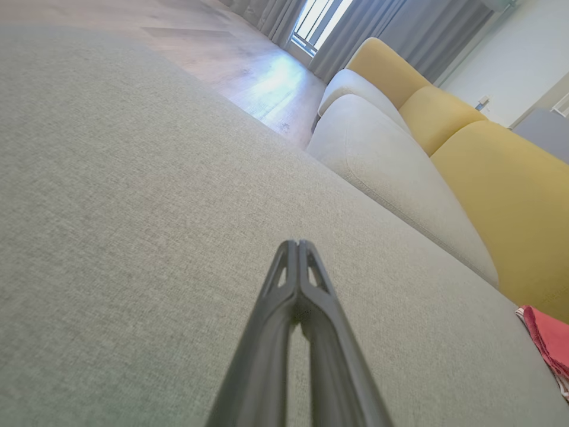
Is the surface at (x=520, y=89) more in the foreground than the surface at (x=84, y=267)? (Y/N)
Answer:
N
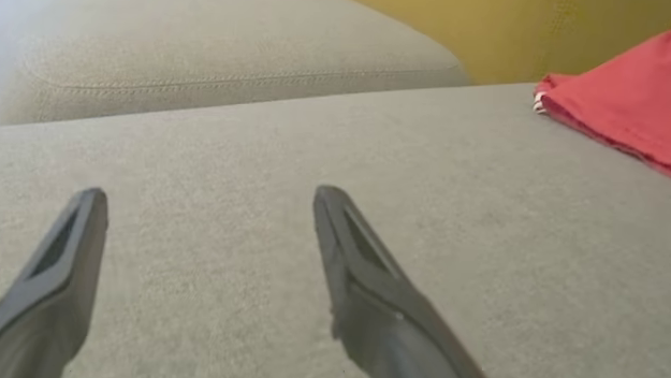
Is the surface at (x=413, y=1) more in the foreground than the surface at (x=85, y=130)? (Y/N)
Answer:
N
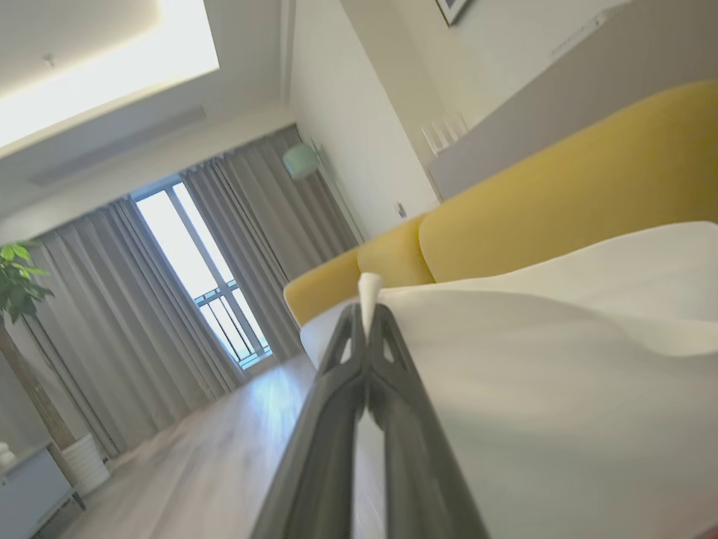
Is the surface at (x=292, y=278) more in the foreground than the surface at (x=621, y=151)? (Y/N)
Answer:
N
